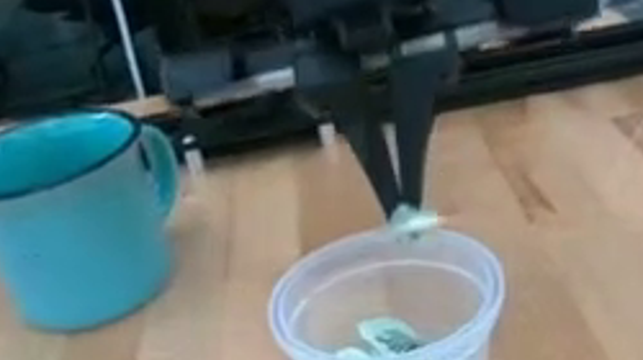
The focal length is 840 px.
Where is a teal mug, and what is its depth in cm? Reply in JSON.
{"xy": [65, 181], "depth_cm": 43.3}
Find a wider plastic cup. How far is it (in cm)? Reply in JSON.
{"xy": [425, 281], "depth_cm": 41.5}
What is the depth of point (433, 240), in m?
0.409
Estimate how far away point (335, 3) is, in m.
0.316
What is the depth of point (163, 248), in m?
0.510
